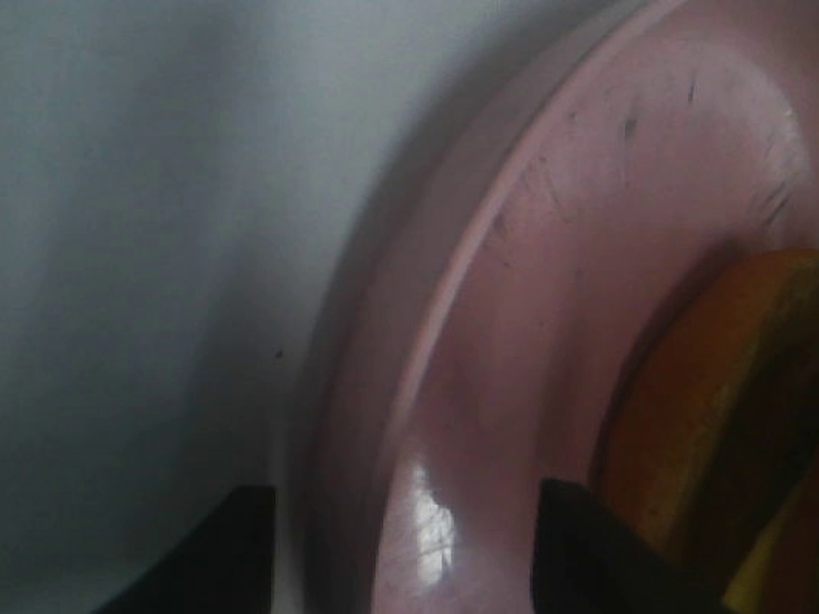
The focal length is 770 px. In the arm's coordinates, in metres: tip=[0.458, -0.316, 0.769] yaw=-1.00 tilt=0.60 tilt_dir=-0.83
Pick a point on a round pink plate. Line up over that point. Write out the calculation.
Round pink plate: at (436, 387)
Going straight down, the gripper lands at: (377, 516)
Offset right in the picture ≈ 0.011 m
Offset up in the picture ≈ 0.021 m
Picture right, in the arm's axes = (cos(yaw), sin(yaw)) = (cos(-1.00), sin(-1.00)) = (0.540, -0.841)
Picture up, in the arm's axes = (-sin(yaw), cos(yaw)) = (0.841, 0.540)
Move = offset right · picture right + offset up · picture up = 0.011 · (0.540, -0.841) + 0.021 · (0.841, 0.540) = (0.024, 0.002) m
Target = tip + move = (0.458, -0.316) + (0.024, 0.002) = (0.482, -0.314) m
Distance to move = √(0.024² + 0.002²) = 0.024 m
Lined up to begin with (within 0.02 m)? 0.024 ≥ 0.02, so no
